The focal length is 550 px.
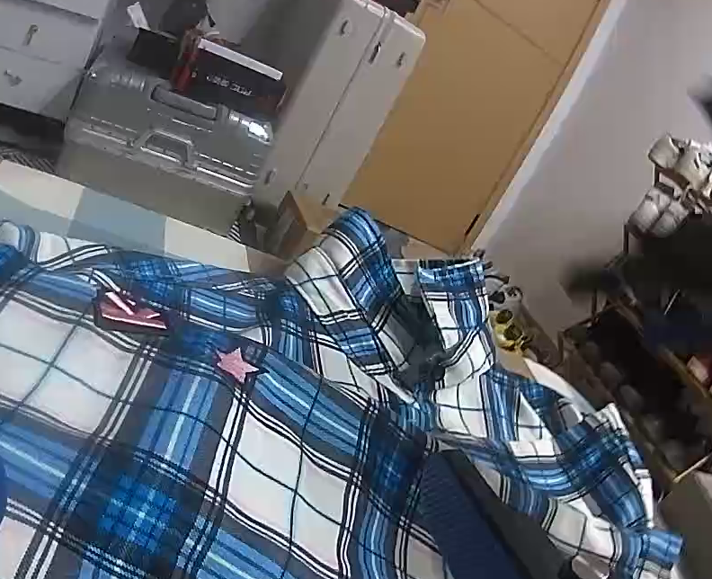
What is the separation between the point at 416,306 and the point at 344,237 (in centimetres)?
6.5

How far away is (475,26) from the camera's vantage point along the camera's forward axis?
1.81 meters

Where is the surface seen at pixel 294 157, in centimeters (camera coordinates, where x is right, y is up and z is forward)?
(-15.4, 34.7, 143.4)

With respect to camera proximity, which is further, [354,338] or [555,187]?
[555,187]

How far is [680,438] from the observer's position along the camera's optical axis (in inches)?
47.13

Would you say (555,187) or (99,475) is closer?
(99,475)

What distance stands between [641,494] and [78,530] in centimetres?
35.7

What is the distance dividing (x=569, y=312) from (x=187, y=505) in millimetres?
1822

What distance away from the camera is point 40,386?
0.16 meters

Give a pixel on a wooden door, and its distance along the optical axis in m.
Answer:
(510, 17), 1.815 m

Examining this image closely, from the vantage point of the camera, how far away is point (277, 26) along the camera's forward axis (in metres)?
1.60

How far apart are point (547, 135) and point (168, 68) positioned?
1499mm

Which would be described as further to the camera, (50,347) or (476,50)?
(476,50)

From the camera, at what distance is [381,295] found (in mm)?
364

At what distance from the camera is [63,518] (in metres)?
0.13

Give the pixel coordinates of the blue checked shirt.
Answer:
[213, 503]

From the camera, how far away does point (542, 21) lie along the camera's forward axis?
1853 millimetres

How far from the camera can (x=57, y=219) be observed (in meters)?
0.28

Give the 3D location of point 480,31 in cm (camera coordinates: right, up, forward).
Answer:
(49.1, 91.1, 181.9)
